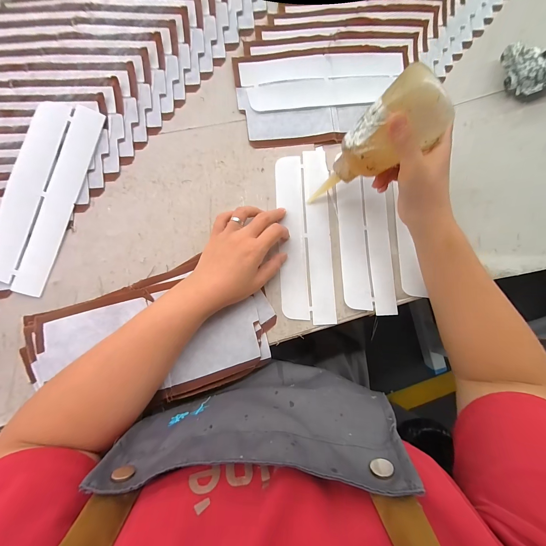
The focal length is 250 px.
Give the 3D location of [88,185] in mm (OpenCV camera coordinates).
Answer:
(-225, -106, 300)

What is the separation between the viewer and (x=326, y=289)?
320 mm

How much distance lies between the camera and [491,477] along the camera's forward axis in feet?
0.58

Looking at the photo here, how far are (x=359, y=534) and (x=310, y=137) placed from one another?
0.39m

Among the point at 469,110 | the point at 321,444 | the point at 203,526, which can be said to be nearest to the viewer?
the point at 203,526

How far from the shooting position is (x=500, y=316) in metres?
0.26

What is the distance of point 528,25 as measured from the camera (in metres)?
0.38

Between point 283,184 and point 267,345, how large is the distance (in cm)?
20.9

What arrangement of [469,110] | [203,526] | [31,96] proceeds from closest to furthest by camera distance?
[203,526] → [31,96] → [469,110]

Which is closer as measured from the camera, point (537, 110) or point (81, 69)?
point (81, 69)

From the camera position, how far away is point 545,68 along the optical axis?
0.34 metres

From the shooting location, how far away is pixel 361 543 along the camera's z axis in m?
0.14

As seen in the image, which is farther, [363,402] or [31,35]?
[31,35]

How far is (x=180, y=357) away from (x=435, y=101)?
0.35 m

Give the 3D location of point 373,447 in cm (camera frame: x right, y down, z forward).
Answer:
(7.3, 12.6, 17.7)

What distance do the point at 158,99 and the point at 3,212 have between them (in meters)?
0.23

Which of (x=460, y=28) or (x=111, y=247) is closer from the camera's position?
(x=111, y=247)

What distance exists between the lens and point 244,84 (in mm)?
329

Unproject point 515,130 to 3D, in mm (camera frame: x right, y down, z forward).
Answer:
(368, -216, 374)

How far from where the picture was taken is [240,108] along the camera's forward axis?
328 mm

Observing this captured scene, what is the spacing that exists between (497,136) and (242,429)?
52.1 cm

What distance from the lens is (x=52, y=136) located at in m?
0.29

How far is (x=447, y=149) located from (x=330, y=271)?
0.18 meters
